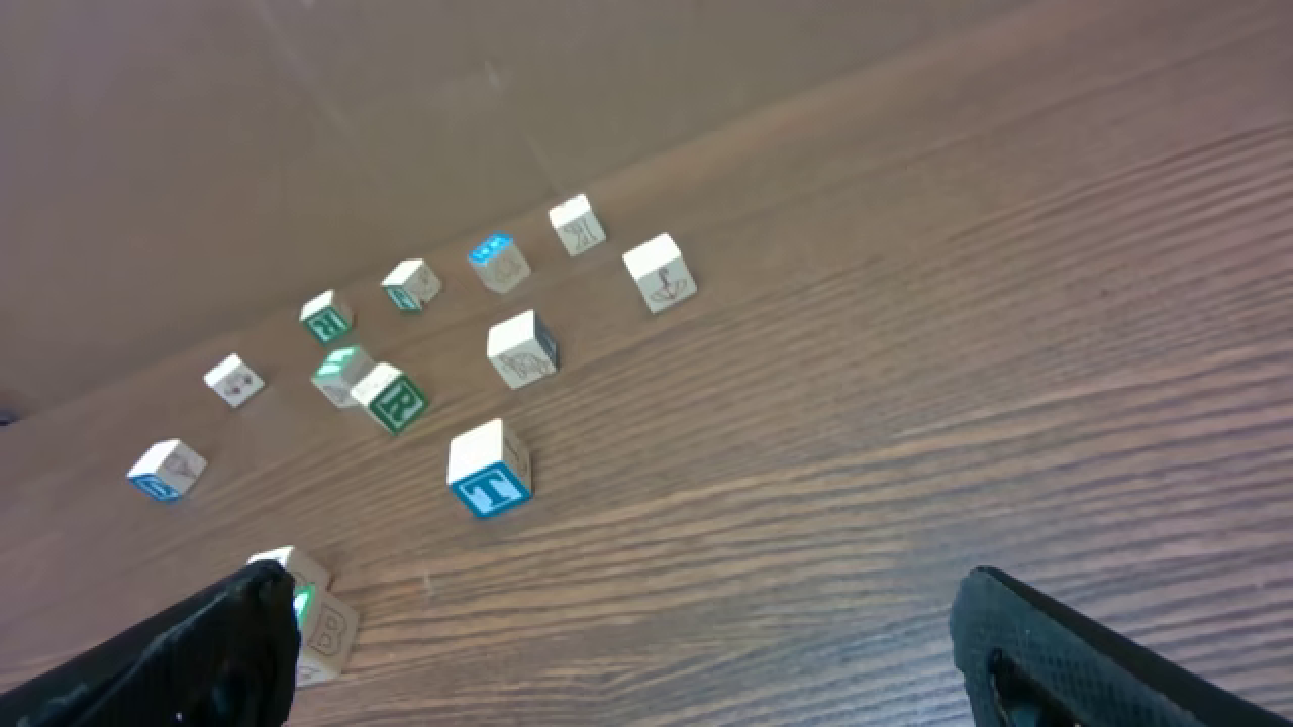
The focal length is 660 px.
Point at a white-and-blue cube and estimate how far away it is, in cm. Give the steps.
Position in the image: (495, 259)
Opposite edges: (484, 243), (515, 283)
Span in pixels = sqrt((515 - 484)^2 + (283 - 243)^2) = 51 px
Physical span: about 3.6 cm
Distance = focal length * physical span / span in pixels = 660 * 3.6 / 51 = 46.6 cm
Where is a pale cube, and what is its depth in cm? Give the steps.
Position in the image: (522, 346)
Opposite edges: (492, 362), (552, 337)
Span in pixels = sqrt((552 - 492)^2 + (362 - 337)^2) = 65 px
Physical span: about 3.7 cm
Distance = focal length * physical span / span in pixels = 660 * 3.7 / 65 = 37.6 cm
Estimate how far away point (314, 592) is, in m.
0.29
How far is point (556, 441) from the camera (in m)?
0.34
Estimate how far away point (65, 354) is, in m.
0.76
